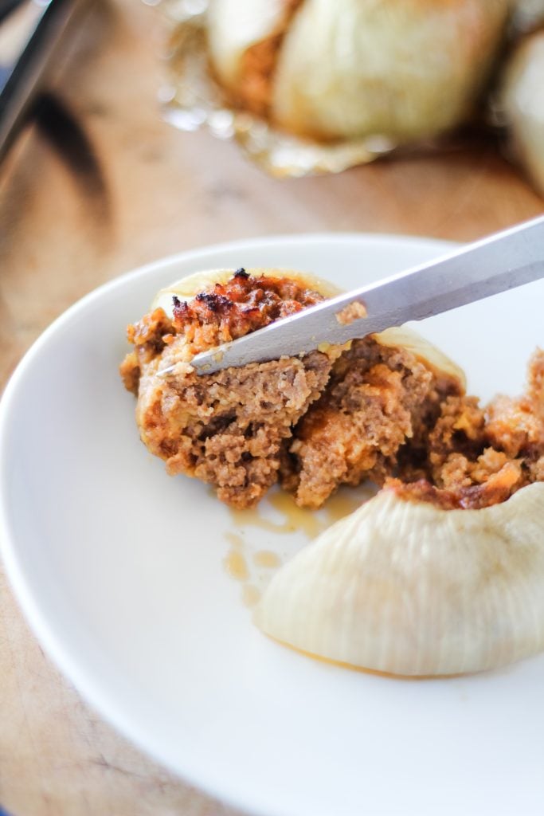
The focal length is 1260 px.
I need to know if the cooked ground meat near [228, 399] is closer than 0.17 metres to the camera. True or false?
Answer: False.
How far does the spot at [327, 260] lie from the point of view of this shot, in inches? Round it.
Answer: Approx. 14 inches.
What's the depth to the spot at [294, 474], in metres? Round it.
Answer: Approx. 0.32 metres.
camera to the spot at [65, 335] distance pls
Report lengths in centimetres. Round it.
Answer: Approx. 32 centimetres.
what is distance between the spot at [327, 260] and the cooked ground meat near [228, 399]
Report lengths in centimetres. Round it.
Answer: Approx. 8 centimetres.
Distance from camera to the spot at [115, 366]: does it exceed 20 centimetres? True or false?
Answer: True.
